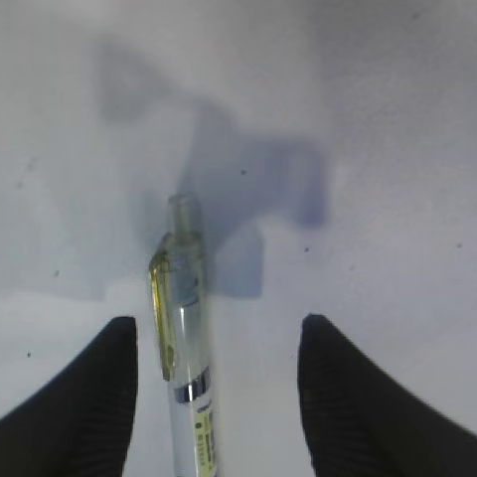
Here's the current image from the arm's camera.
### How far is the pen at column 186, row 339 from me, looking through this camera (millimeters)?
That's 139 mm.

